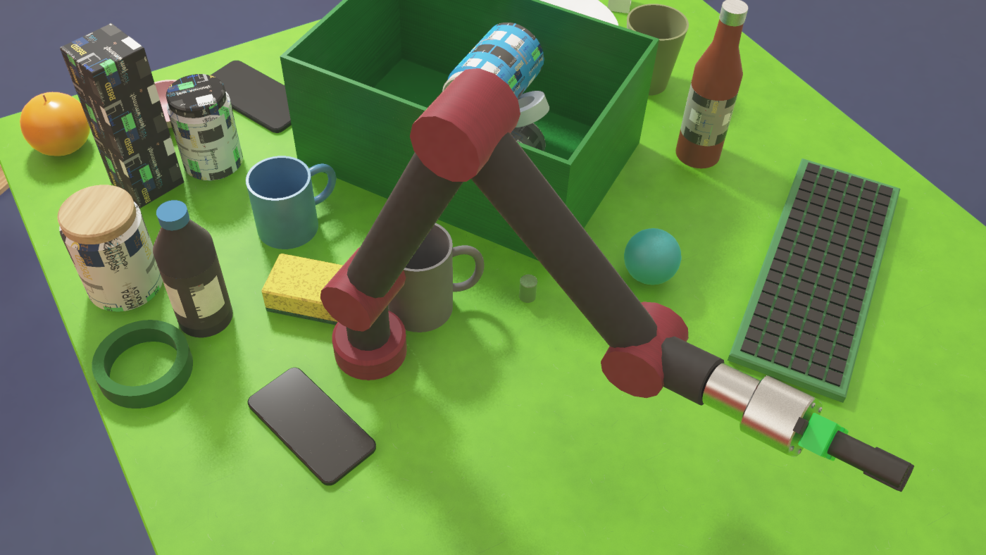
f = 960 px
Say the depth of the jar at (x=204, y=127). (in m) Use a full sentence. -> In this image, the depth of the jar at (x=204, y=127) is roughly 1.17 m.
Based on this photo, what's the distance between the mug at (x=432, y=284) and the jar at (x=204, y=127), in m? Use a full sentence. -> Taking depth into account, the mug at (x=432, y=284) and the jar at (x=204, y=127) are 0.37 m apart.
Find the depth of point (x=257, y=357). (in m) Use a full sentence. -> In this image, the depth of point (x=257, y=357) is roughly 1.07 m.
Estimate how far the phone at (x=256, y=95) lies from point (x=364, y=153) in the physical scene. (in m) Tell me briefly. -> From point (x=364, y=153) to the phone at (x=256, y=95) it is 0.25 m.
Out of the phone at (x=256, y=95) and the mug at (x=432, y=284), which one is the farther away? Use a full sentence. -> Between the phone at (x=256, y=95) and the mug at (x=432, y=284), the object deeper in the scene is the phone.
